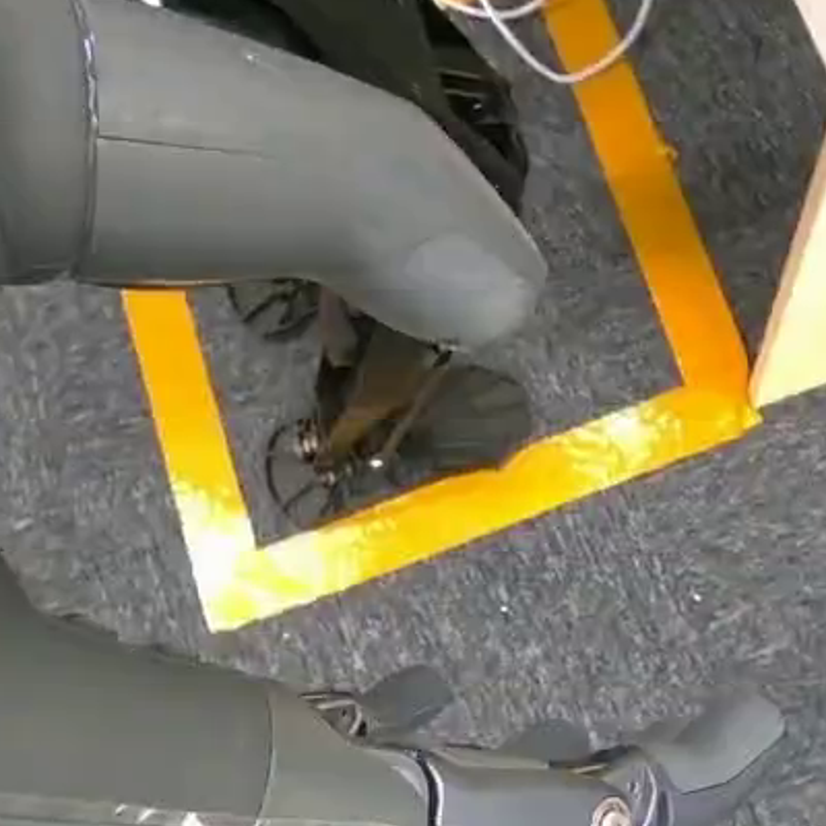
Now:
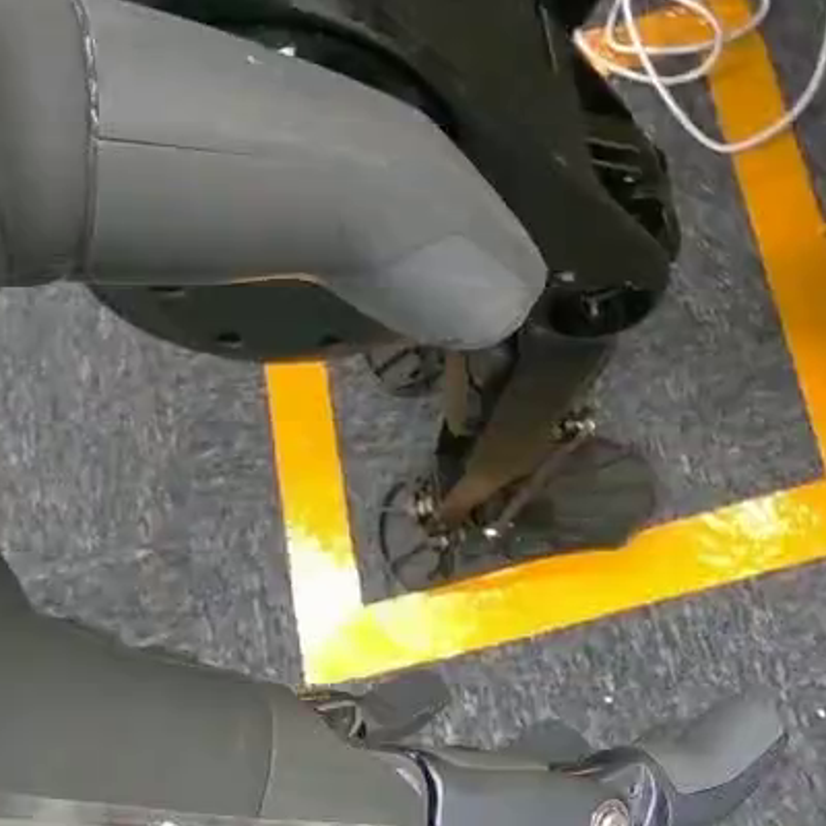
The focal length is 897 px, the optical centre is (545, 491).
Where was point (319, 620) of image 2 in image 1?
[215, 569]
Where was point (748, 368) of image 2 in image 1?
[604, 287]
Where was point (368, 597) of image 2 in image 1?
[262, 540]
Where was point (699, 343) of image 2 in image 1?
[555, 267]
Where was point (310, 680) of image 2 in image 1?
[214, 626]
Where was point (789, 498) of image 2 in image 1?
[652, 406]
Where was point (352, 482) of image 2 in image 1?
[233, 430]
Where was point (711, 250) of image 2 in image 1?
[559, 178]
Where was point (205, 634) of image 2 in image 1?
[99, 596]
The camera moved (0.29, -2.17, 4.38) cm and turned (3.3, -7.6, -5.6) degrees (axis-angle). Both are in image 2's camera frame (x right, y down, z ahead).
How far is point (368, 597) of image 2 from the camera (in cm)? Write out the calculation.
Same point in image 1: (262, 540)
Lens distortion: small
With the camera's turn undone = (262, 540) rotated by (-3.3, 7.6, 5.6) degrees = (382, 568)
Parallax in y = 568 - 597 = -29 px
Pixels from centre = 568 - 491 = 77 px
Depth = (focal length * move down - pixels from centre * move ahead) / parallax = (897 * (-2.17) - 77 * 4.38) / (-29) = (-1946.49 - 337.26) / (-29) = -2283.75 / (-29) = 78.8 cm
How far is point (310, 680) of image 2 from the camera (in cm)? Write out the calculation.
Same point in image 1: (214, 626)
Lens distortion: small
With the camera's turn undone = (214, 626) rotated by (-3.3, 7.6, 5.6) degrees = (328, 646)
Parallax in y = 646 - 680 = -34 px
Pixels from centre = 646 - 491 = 155 px
Depth = (focal length * move down - pixels from centre * move ahead) / parallax = (897 * (-2.17) - 155 * 4.38) / (-34) = (-1946.49 - 678.9) / (-34) = -2625.39 / (-34) = 77.2 cm
